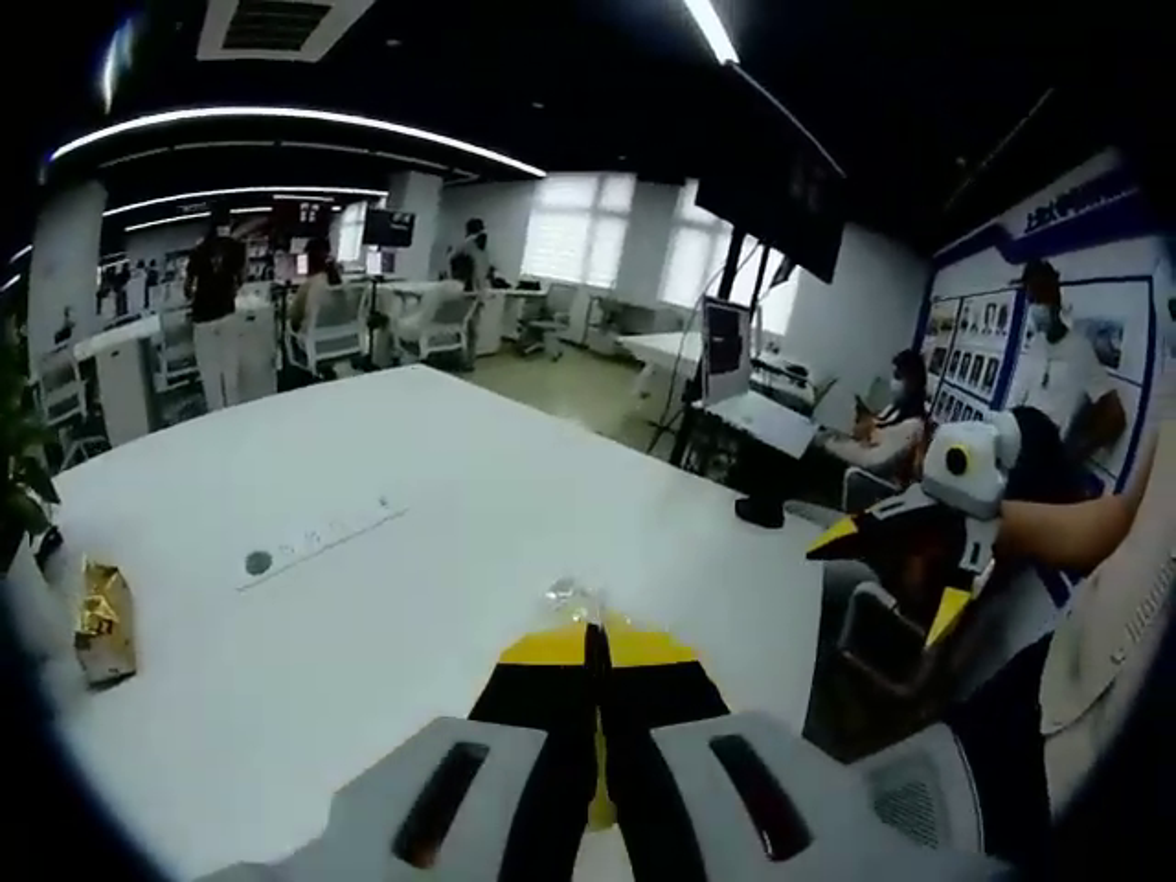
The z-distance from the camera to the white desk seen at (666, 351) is 210.1 centimetres.
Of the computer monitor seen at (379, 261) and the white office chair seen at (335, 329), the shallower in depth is the white office chair.
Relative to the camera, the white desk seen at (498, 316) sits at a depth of 409.9 centimetres.
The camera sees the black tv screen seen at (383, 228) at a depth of 275.9 centimetres.
